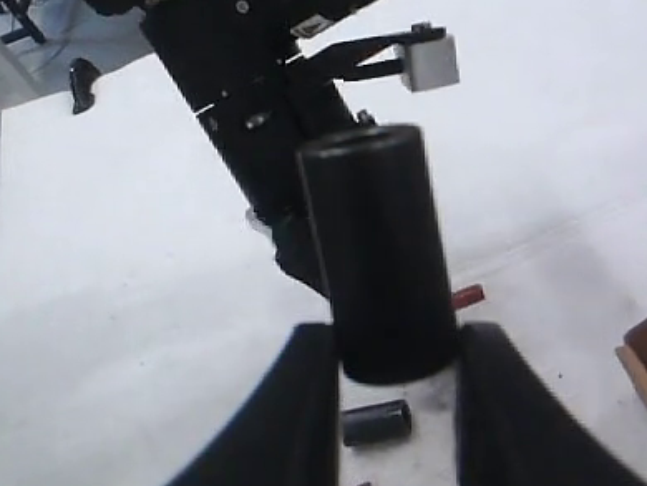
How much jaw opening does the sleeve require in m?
0.017
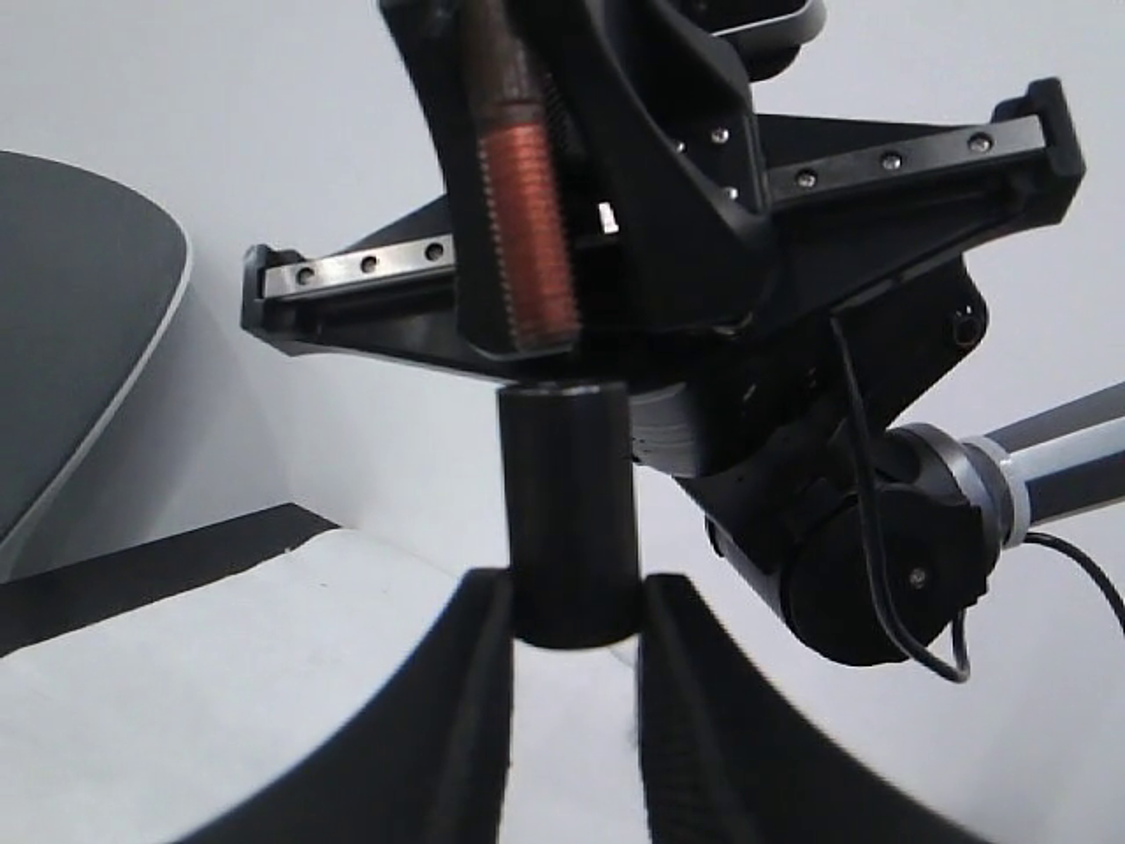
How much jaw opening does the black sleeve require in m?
0.017
